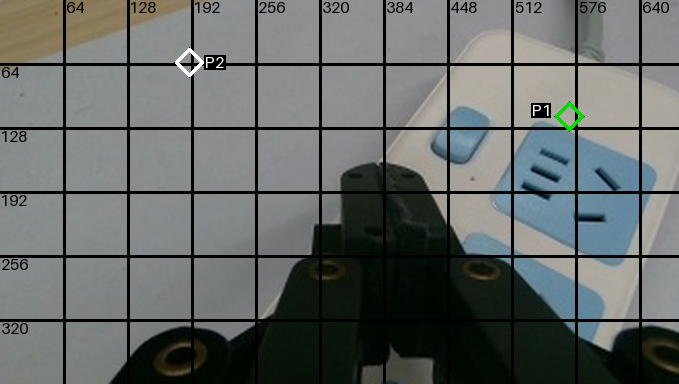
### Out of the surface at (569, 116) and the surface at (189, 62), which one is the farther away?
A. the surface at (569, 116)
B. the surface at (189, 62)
B. the surface at (189, 62)

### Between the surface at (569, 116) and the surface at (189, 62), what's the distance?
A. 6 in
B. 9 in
A. 6 in

